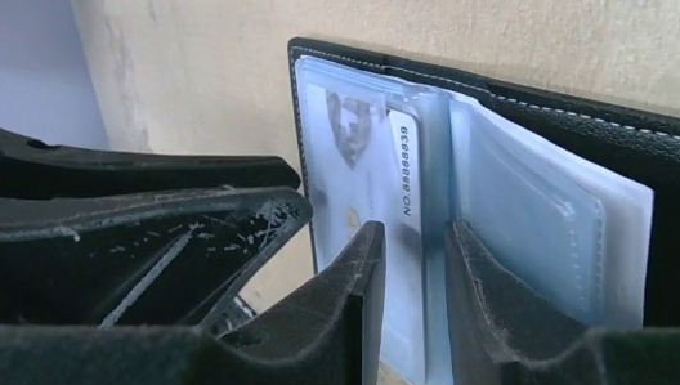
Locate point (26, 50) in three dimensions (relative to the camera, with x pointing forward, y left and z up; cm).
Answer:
(66.8, 34.4, 15.8)

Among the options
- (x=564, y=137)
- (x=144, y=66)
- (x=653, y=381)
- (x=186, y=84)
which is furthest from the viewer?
(x=144, y=66)

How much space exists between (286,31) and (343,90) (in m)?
0.06

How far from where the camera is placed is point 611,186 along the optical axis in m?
0.10

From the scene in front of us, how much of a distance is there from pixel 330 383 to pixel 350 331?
1.9 centimetres

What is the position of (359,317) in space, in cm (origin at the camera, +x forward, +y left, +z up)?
(9.2, -0.4, -2.0)

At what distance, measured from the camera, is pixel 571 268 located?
11.0 centimetres

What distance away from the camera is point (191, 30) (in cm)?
30.6

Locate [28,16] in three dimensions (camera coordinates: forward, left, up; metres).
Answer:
(0.659, 0.338, 0.195)

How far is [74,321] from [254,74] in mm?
122

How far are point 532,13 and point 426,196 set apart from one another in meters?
0.05

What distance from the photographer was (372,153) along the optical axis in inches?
6.21

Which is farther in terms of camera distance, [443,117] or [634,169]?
[443,117]

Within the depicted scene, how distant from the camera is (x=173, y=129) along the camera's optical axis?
0.41m

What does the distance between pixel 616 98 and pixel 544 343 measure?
0.05 metres

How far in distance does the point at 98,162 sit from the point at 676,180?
0.546ft

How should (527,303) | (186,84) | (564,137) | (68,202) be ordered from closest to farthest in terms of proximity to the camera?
(527,303), (564,137), (68,202), (186,84)

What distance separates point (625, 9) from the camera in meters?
0.09

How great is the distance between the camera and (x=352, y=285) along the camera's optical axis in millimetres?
98

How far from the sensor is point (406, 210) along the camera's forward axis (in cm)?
15.0

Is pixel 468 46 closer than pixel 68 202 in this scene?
Yes

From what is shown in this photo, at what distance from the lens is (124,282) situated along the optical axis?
17.1cm

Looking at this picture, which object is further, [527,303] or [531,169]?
[531,169]
